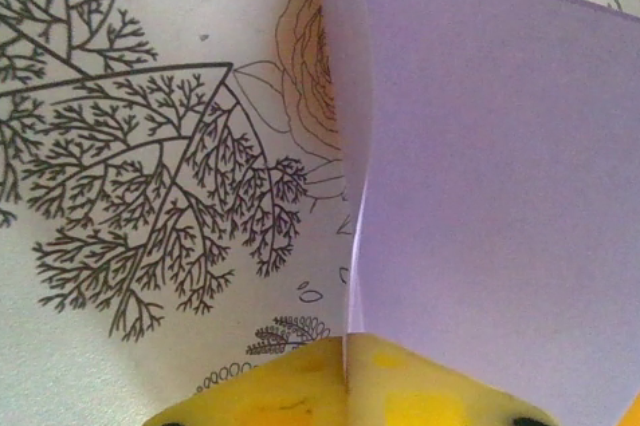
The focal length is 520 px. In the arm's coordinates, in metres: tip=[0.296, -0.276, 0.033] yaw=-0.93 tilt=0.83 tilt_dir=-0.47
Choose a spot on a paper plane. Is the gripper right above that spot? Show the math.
Paper plane: at (536, 197)
Going straight down, the gripper lands at: (290, 334)
Offset right in the image ≈ 0.037 m
Offset up in the image ≈ 0.027 m
Image right, in the arm's axes = (cos(yaw), sin(yaw)) = (cos(-0.93), sin(-0.93)) = (0.598, -0.802)
Image up, in the arm's axes = (-sin(yaw), cos(yaw)) = (0.802, 0.598)
Move = offset right × image right + offset up × image up = 0.037 × (0.598, -0.802) + 0.027 × (0.802, 0.598) = (0.044, -0.014) m
New position = tip + move = (0.296, -0.276) + (0.044, -0.014) = (0.340, -0.290) m
Length of the move = √(0.044² + (-0.014)²) = 0.046 m
Lined up (within 0.02 m)? 0.046 ≥ 0.02, so no
